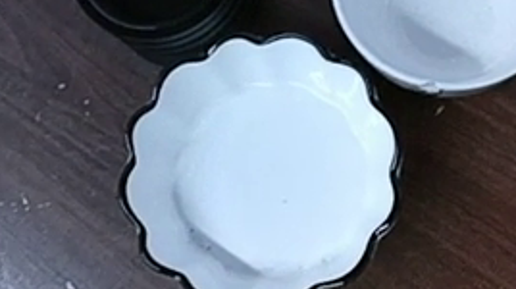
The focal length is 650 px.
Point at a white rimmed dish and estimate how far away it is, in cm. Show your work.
Pixel: (258, 197)
Endpoints: (141, 233), (381, 113)
Apparent size = sqrt((381 - 141)^2 + (233 - 113)^2) = 268 px
Actual size: about 13.4 cm
Distance = focal length * actual size / apparent size = 650 * 13.4 / 268 = 32.5 cm
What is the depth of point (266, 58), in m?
0.34
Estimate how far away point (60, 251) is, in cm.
35.3
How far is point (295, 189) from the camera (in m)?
0.34
